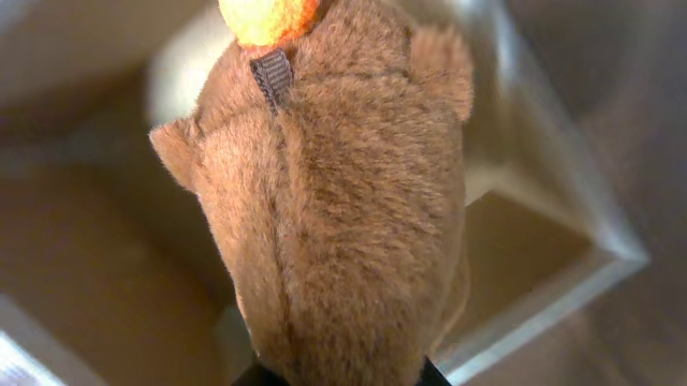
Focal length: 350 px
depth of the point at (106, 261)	16.7 centimeters
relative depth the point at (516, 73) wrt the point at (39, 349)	7.4 centimeters
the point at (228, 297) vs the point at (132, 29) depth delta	5.7 centimeters
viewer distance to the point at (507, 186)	21.0 centimeters
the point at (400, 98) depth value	7.5 centimeters
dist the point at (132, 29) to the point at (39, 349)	13.6 centimeters
